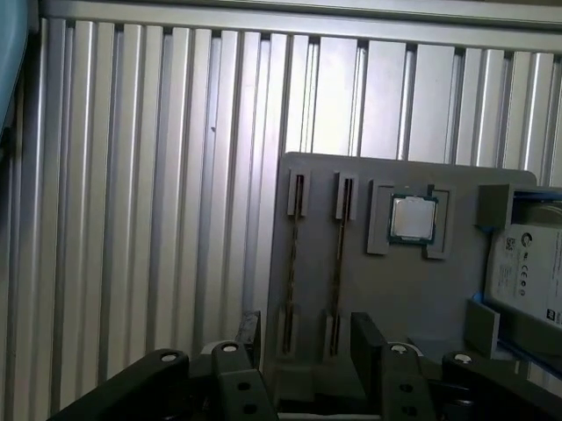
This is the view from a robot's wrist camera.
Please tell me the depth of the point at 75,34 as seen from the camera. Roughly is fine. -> 28 cm
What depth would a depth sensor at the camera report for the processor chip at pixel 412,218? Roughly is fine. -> 26 cm
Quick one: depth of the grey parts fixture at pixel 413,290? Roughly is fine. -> 28 cm
